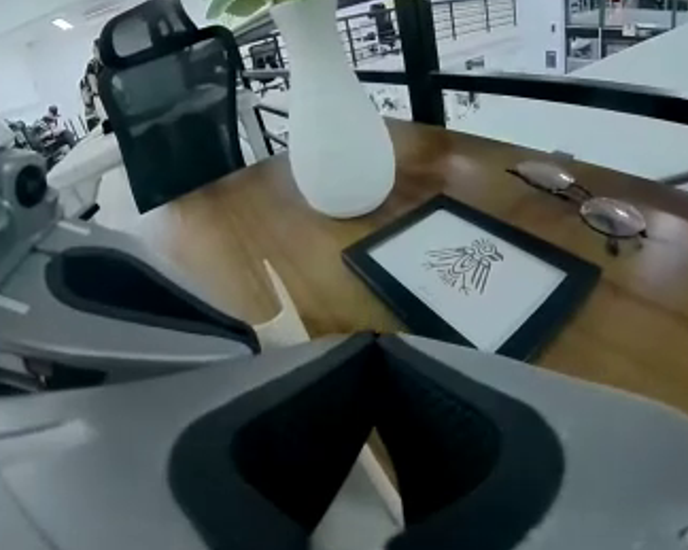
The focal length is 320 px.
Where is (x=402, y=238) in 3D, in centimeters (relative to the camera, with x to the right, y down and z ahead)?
(4.7, -2.8, 25.8)

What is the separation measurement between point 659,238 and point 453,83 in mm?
396

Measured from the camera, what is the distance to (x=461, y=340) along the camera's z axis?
17.8 cm

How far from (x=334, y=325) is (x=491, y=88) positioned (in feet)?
1.34

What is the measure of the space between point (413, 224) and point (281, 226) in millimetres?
145

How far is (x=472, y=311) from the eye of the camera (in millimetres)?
193

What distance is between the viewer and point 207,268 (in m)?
0.32

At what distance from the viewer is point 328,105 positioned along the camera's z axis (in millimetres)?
246

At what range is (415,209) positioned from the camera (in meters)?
0.28

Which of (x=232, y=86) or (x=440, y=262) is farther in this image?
(x=232, y=86)

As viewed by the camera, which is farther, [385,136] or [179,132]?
[179,132]

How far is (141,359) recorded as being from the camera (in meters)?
0.11

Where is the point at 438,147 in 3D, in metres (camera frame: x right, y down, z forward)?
(0.121, -0.159, 0.376)

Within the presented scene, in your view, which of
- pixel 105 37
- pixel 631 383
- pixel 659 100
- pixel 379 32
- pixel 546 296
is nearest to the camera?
pixel 631 383

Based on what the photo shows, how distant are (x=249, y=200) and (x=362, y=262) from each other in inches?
8.74

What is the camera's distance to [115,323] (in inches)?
4.34

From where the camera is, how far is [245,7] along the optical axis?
0.664ft

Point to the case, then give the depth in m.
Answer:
(289,321), 0.238 m
